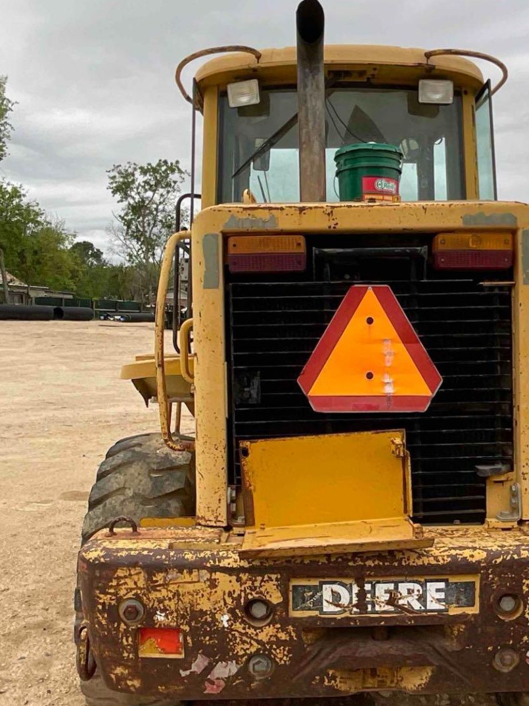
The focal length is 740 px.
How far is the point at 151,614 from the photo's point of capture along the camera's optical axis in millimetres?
2241

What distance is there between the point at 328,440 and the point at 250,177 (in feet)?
5.47

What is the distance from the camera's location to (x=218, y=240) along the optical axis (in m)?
2.52

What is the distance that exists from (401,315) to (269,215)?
56cm

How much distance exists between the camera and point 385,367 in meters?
2.48

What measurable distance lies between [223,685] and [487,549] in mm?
913

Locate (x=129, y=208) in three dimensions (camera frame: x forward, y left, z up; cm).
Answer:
(3918, 688, 748)

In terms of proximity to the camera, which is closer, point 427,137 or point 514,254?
point 514,254

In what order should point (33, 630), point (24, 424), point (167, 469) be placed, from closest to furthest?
point (167, 469) → point (33, 630) → point (24, 424)

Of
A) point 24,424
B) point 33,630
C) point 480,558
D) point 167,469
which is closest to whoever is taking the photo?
point 480,558

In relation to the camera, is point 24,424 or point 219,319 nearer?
point 219,319

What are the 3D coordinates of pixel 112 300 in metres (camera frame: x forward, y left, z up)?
(46.59, 9.26, 3.24)

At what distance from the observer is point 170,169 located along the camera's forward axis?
127ft

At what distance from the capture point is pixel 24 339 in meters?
23.5

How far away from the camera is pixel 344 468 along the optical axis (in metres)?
2.45

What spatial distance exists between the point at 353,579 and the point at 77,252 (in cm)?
5309

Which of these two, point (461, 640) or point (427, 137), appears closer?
point (461, 640)

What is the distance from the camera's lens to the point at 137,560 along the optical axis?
2.25m

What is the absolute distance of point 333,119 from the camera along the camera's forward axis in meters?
3.61

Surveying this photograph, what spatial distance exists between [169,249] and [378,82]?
4.65ft

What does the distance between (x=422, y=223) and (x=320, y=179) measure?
22.2 inches

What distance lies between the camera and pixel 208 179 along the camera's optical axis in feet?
12.0

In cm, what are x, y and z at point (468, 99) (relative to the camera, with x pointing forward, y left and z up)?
(369, -103, 128)
